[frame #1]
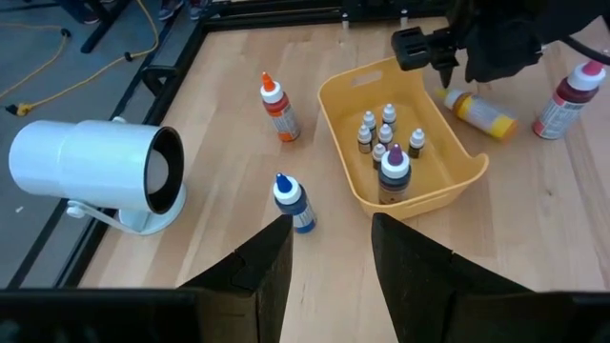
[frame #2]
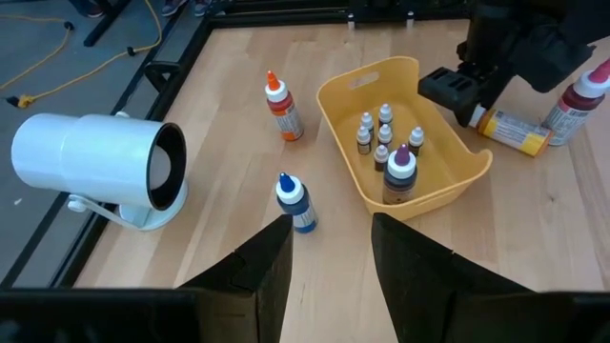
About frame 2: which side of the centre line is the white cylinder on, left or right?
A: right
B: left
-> B
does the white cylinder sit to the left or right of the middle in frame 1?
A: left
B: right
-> A
